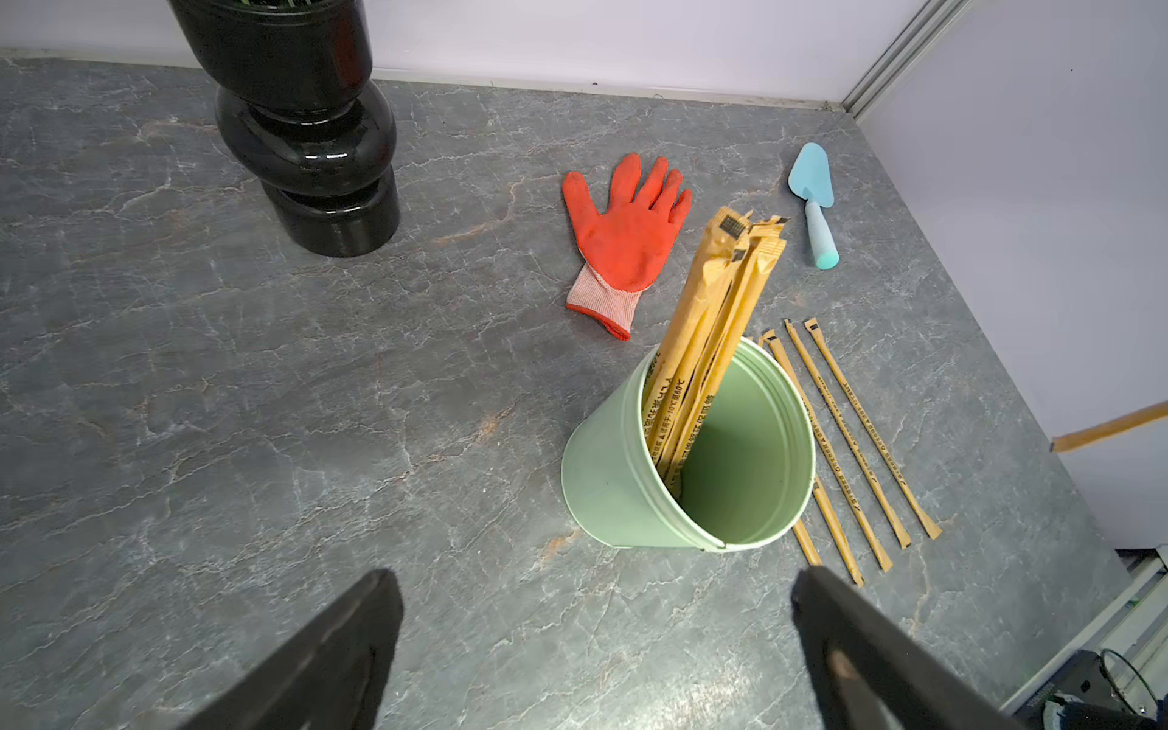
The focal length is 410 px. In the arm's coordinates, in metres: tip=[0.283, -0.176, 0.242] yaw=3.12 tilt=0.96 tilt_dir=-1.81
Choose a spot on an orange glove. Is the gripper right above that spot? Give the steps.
Orange glove: pixel (626, 239)
Spot straight below the gripper: (492, 580)
Gap right in the picture ~ 0.105 m
Gap up in the picture ~ 0.295 m
Picture right, in the arm's axes = (cos(yaw), sin(yaw)) = (cos(3.12), sin(3.12)) = (-1.000, 0.022)
Picture up, in the arm's axes = (-sin(yaw), cos(yaw)) = (-0.022, -1.000)
Move = gap right * picture right + gap up * picture up = 0.105 * (-1.000, 0.022) + 0.295 * (-0.022, -1.000) = (-0.111, -0.293) m
Goal = tip + move = (0.283, -0.176) + (-0.111, -0.293) = (0.172, -0.469) m
Length of the move = sqrt((-0.111)**2 + (-0.293)**2) = 0.313 m
Lined up (within 0.02 m)? 0.313 >= 0.02, so no
